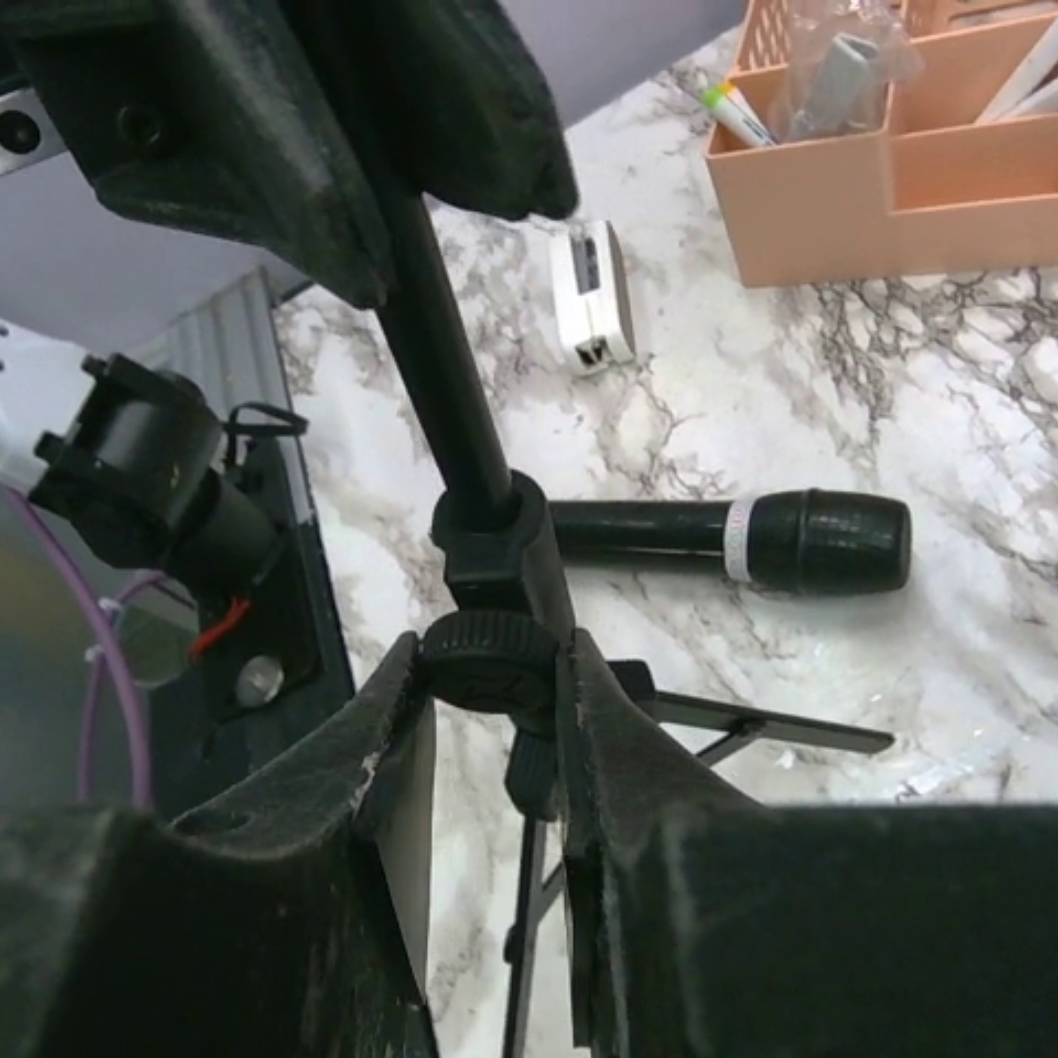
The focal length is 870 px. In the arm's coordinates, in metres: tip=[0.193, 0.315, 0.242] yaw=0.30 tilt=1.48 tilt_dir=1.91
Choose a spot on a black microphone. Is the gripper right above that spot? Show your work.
Black microphone: at (814, 541)
Going straight down, the gripper lands at: (510, 648)
Error right in the image: about 0.049 m
Error up in the image: about 0.125 m
Image right, in the arm's axes = (cos(yaw), sin(yaw)) = (cos(0.30), sin(0.30)) = (0.955, 0.296)
Image up, in the arm's axes = (-sin(yaw), cos(yaw)) = (-0.296, 0.955)
Move = error right * image right + error up * image up = 0.049 * (0.955, 0.296) + 0.125 * (-0.296, 0.955) = (0.010, 0.134) m
Target = tip + move = (0.193, 0.315) + (0.010, 0.134) = (0.203, 0.449) m
Length of the move = sqrt(0.010^2 + 0.134^2) = 0.134 m
Lined up (within 0.02 m)? 0.134 >= 0.02, so no
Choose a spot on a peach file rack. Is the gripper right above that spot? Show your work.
Peach file rack: at (937, 192)
Going straight down, the gripper lands at: (510, 648)
Error right in the image: about 0.142 m
Error up in the image: about 0.306 m
Image right, in the arm's axes = (cos(yaw), sin(yaw)) = (cos(0.30), sin(0.30)) = (0.955, 0.296)
Image up, in the arm's axes = (-sin(yaw), cos(yaw)) = (-0.296, 0.955)
Move = error right * image right + error up * image up = 0.142 * (0.955, 0.296) + 0.306 * (-0.296, 0.955) = (0.045, 0.334) m
Target = tip + move = (0.193, 0.315) + (0.045, 0.334) = (0.238, 0.649) m
Length of the move = sqrt(0.045^2 + 0.334^2) = 0.337 m
Lined up (within 0.02 m)? 0.337 >= 0.02, so no
